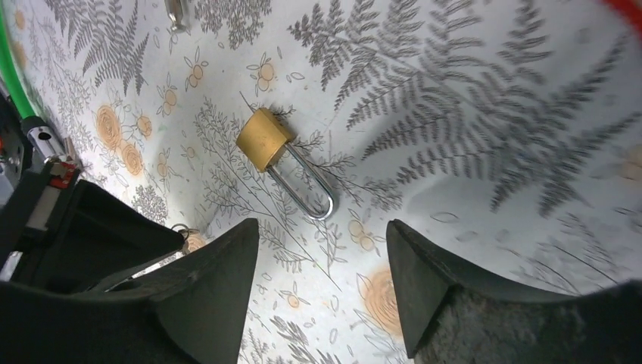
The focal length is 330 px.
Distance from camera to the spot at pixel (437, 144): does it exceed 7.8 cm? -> yes
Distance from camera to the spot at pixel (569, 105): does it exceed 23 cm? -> no
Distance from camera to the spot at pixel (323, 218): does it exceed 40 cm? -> no
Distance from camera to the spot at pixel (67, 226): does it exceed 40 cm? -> no
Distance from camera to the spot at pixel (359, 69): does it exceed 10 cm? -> yes
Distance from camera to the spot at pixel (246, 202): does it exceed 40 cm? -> no
